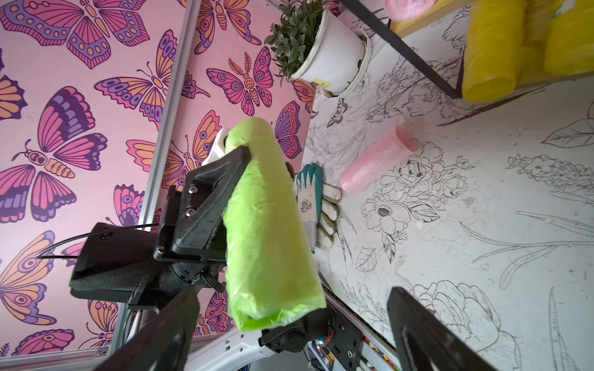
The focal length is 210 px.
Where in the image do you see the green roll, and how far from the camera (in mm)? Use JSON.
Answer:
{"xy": [269, 224], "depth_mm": 121}

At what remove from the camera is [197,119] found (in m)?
0.591

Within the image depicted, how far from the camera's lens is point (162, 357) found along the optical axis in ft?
0.260

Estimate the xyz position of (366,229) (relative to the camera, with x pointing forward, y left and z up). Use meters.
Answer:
(0.409, -0.147, -0.087)

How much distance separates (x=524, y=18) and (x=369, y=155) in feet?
0.755

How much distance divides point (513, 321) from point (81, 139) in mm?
809

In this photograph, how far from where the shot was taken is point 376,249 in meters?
0.380

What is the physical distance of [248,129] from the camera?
0.536 ft

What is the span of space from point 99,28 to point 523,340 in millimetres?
885

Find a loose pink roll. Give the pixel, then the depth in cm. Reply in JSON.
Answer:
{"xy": [376, 164], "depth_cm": 36.9}

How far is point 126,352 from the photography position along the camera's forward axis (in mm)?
64

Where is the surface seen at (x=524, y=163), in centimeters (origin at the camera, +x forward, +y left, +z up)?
(24.0, -26.8, 2.0)

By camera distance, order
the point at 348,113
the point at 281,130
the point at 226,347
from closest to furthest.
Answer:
the point at 226,347 → the point at 348,113 → the point at 281,130

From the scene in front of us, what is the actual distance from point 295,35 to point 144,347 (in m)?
0.496

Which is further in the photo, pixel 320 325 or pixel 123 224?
pixel 123 224

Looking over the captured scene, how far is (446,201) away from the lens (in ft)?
0.985

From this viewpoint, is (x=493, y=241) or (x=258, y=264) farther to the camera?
(x=493, y=241)

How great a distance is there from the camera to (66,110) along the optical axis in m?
0.471

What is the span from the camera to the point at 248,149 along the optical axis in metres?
0.150
